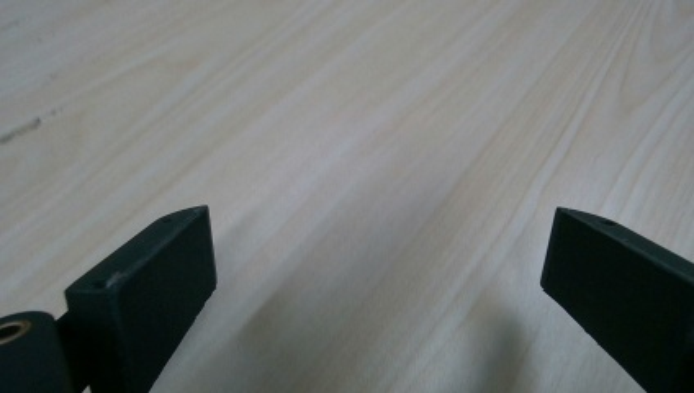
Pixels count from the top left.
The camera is 11.6cm above the tabletop.
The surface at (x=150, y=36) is 0.0cm above the tabletop.
